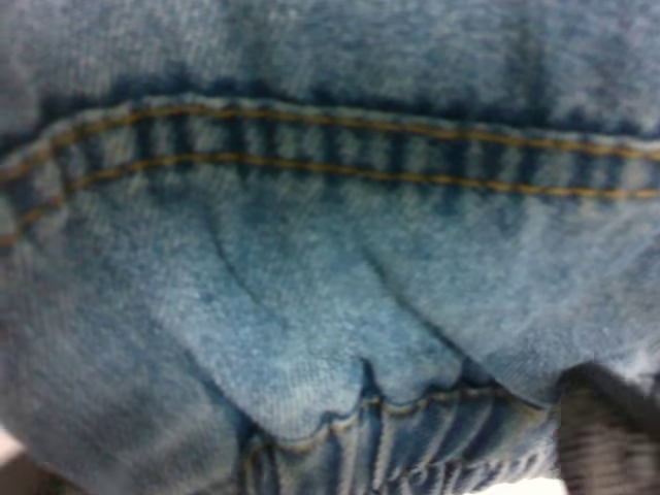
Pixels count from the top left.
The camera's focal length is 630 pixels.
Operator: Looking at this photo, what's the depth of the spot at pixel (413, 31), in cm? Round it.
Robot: 8 centimeters
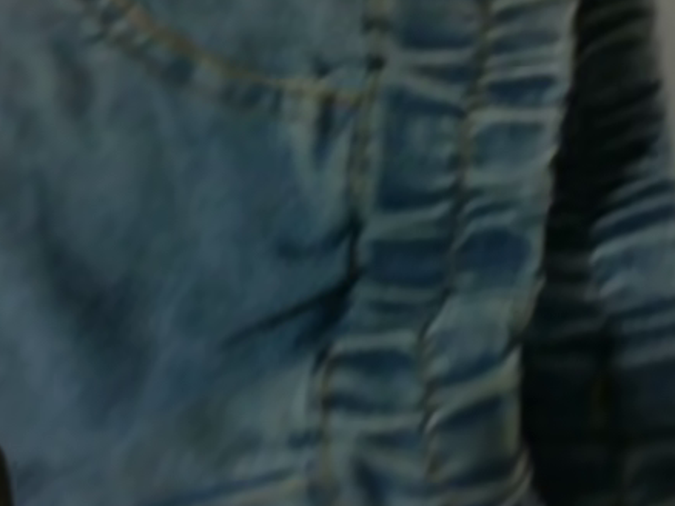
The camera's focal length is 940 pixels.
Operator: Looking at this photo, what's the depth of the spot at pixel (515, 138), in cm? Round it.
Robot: 18 centimeters
